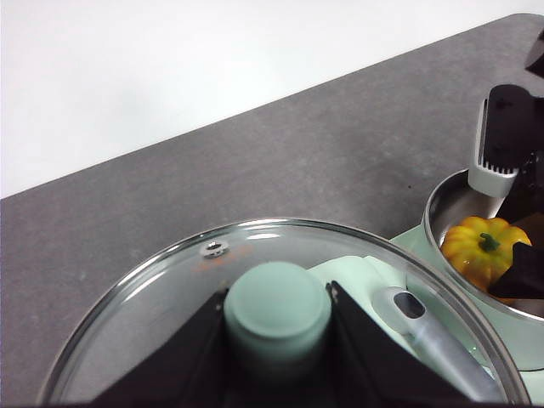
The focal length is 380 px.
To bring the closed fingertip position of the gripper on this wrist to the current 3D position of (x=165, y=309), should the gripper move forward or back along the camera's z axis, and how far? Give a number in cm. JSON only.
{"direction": "forward", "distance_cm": 3.0}

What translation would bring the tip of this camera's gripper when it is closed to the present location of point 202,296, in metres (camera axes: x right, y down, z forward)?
(-0.032, 0.013, 0.033)

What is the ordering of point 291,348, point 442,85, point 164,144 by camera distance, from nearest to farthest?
1. point 291,348
2. point 164,144
3. point 442,85

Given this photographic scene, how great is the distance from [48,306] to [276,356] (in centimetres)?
43.6

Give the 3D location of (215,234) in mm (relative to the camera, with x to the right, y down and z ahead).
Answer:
(-30, 14, 182)

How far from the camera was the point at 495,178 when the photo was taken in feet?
0.851

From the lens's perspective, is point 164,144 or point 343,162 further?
point 164,144

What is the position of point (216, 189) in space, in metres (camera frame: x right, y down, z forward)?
(-0.088, -0.020, 0.547)

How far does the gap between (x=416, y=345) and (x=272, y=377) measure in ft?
0.267

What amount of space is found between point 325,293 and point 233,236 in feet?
0.280

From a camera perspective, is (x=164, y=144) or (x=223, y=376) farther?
(x=164, y=144)

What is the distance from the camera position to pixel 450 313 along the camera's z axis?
0.522ft

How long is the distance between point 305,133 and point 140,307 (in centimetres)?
49.7

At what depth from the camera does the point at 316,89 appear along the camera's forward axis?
701mm

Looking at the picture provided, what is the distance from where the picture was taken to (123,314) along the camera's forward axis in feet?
0.522

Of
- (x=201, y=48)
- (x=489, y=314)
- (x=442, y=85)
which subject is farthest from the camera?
(x=442, y=85)

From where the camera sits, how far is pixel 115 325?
0.156m

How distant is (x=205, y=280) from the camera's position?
0.555 ft

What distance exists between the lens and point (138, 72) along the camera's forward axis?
0.539 metres

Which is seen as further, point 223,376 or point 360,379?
point 223,376

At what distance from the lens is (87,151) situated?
0.578m

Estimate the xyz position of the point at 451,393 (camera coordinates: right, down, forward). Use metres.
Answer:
(0.030, 0.033, 0.067)

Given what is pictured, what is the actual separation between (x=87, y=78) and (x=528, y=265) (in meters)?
0.531

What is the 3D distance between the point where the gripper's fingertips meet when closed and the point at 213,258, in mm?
51

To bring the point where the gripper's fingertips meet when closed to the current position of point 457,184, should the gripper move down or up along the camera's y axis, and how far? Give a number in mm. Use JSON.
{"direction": "up", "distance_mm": 44}

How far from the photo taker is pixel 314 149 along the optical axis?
593 mm

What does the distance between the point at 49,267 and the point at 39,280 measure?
1.9 centimetres
